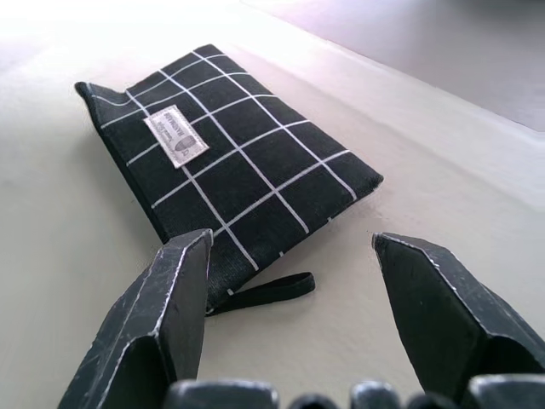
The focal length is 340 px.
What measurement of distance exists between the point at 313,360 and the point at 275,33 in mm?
266

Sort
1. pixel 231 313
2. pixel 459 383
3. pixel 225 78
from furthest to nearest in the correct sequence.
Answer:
pixel 225 78 → pixel 231 313 → pixel 459 383

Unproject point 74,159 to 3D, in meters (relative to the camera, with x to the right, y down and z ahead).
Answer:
(-0.143, -0.033, 0.247)

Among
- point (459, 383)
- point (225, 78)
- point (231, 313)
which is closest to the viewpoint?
point (459, 383)

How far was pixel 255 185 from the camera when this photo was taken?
0.19m

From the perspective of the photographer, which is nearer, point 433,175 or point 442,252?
point 442,252

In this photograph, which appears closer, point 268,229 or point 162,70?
point 268,229

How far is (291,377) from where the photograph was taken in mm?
153

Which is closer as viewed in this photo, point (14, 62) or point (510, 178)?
point (510, 178)

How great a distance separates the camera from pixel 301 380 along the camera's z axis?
0.15 m

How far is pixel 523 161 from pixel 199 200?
0.18m

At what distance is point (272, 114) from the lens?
220 millimetres

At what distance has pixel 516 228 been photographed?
0.17 metres

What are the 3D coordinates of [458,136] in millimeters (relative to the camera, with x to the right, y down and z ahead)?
(115, -41, 202)

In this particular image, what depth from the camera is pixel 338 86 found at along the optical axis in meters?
0.25

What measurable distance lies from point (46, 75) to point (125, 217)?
20.2 centimetres

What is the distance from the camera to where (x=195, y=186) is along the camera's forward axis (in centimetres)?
19.5

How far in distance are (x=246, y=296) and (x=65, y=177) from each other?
0.536ft

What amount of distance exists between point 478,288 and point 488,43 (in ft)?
0.80

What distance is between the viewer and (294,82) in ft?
0.85

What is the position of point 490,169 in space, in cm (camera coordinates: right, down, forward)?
(12.5, -1.9, 18.8)

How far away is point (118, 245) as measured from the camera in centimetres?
20.4

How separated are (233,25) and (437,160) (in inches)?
9.06
